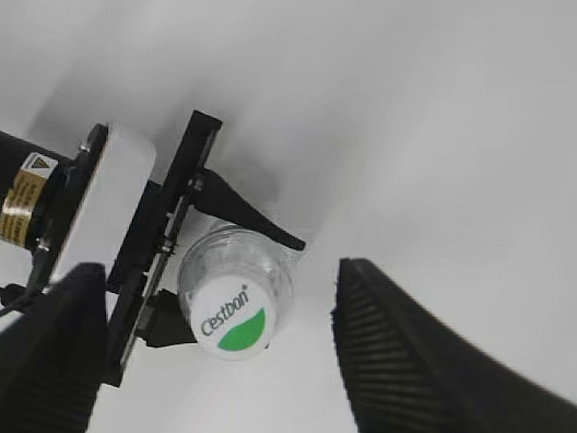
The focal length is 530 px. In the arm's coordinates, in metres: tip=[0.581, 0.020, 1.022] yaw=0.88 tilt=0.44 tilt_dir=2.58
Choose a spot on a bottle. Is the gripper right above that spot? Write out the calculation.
Bottle: pixel (235, 285)
Spot straight below the gripper: (236, 240)
Error right in the picture ≈ 0.000 m
Error up in the picture ≈ -0.012 m
Picture right, in the arm's axes = (cos(yaw), sin(yaw)) = (cos(0.88), sin(0.88)) = (0.637, 0.771)
Picture up, in the arm's axes = (-sin(yaw), cos(yaw)) = (-0.771, 0.637)
Move = error right · picture right + error up · picture up = 0.000 · (0.637, 0.771) + (-0.012) · (-0.771, 0.637) = (0.009, -0.008) m
New position = tip + move = (0.581, 0.020) + (0.009, -0.008) = (0.590, 0.012) m
Distance to move = √(0.009² + (-0.008)²) = 0.012 m
Lined up (within 0.02 m)? 0.012 < 0.02, so yes
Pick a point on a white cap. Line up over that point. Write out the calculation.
White cap: pixel (233, 307)
Spot straight below the gripper: (236, 240)
Error right in the picture ≈ 0.000 m
Error up in the picture ≈ -0.020 m
Picture right, in the arm's axes = (cos(yaw), sin(yaw)) = (cos(0.88), sin(0.88)) = (0.637, 0.771)
Picture up, in the arm's axes = (-sin(yaw), cos(yaw)) = (-0.771, 0.637)
Move = error right · picture right + error up · picture up = 0.000 · (0.637, 0.771) + (-0.020) · (-0.771, 0.637) = (0.015, -0.013) m
New position = tip + move = (0.581, 0.020) + (0.015, -0.013) = (0.596, 0.007) m
Distance to move = √(0.015² + (-0.013)²) = 0.01985 m
Lined up before the move (within 0.02 m)? 0.01985 < 0.02, so yes
